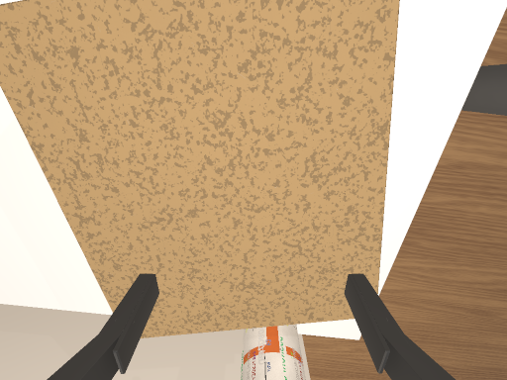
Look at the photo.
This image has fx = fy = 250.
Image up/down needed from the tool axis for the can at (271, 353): Down
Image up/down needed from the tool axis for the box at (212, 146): Up
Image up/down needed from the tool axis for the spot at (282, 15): Up
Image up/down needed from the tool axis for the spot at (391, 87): Up
